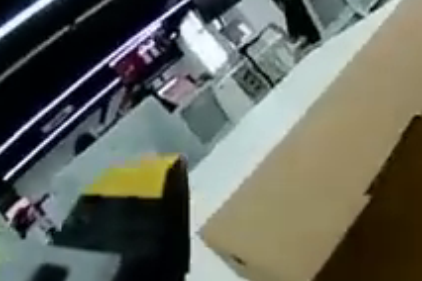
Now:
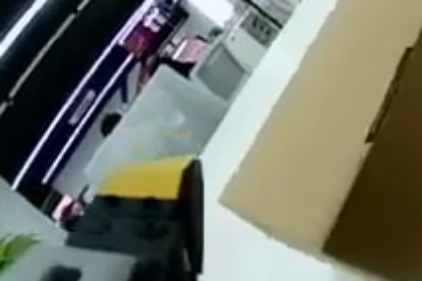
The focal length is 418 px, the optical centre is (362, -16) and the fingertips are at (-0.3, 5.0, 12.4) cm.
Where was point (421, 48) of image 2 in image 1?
out of view
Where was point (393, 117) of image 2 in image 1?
[391, 177]
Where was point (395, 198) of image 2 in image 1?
[381, 248]
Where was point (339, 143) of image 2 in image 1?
[336, 194]
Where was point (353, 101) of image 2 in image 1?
[353, 159]
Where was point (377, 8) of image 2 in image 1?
[387, 76]
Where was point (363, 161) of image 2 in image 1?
[359, 212]
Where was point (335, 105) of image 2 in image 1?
[334, 160]
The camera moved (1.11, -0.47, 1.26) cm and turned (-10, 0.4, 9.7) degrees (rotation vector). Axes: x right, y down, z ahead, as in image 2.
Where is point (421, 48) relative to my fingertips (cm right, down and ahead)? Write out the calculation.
Same point in image 1: out of view, so can't triangulate
Estimated depth ≈ 15.9 cm
Right of the camera = (x - centre x) * depth / focal length = (421 - 362) * 15.9 / 418 = 2.2 cm
Down from the camera = (y - centre y) * depth / focal length = (48 - (-16)) * 15.9 / 418 = 2.4 cm
Offset = (right, down, depth) - fingertips = (2.2, 2.4, 15.9) - (-0.3, 5.0, 12.4) = (2.5, -2.6, 3.5) cm
Would closing now pinch that exact spot? no
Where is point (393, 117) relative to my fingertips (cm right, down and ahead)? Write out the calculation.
Same point in image 1: (391, 177)
Lens distortion: too large to triangulate
Estimated depth ≈ 14.3 cm
Right of the camera ≈ 1.1 cm
Down from the camera ≈ 4.7 cm
Offset = (right, down, depth) - fingertips = (1.1, 4.7, 14.3) - (-0.3, 5.0, 12.4) = (1.4, -0.3, 1.9) cm
Would closing now pinch that exact spot? no
